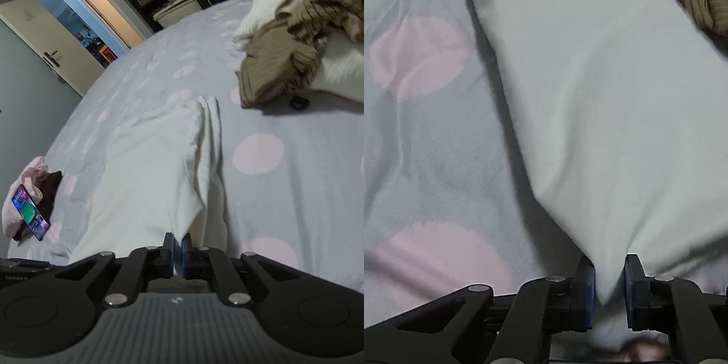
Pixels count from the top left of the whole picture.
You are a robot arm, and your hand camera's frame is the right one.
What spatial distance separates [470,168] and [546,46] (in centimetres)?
9.7

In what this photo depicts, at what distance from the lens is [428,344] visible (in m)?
0.070

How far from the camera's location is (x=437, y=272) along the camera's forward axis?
0.161 metres

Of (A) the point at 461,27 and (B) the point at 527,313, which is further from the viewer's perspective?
(A) the point at 461,27

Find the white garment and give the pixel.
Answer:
(625, 91)

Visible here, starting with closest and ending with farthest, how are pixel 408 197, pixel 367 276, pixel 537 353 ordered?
pixel 537 353, pixel 367 276, pixel 408 197

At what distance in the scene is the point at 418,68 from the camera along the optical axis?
0.656ft

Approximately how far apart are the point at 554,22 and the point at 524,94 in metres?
0.079

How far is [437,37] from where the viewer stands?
0.211m

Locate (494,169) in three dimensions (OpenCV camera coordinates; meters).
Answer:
(-0.029, -0.007, 0.196)

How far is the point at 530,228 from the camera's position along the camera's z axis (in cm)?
19.2

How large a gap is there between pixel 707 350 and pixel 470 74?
200 millimetres

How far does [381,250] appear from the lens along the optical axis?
0.496 ft

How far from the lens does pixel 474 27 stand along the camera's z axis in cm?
23.1

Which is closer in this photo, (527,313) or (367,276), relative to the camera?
(527,313)

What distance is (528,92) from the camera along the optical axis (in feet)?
0.653

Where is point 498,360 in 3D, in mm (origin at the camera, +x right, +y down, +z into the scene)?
(-11, 37, 67)

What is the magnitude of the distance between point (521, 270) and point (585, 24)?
0.615 ft
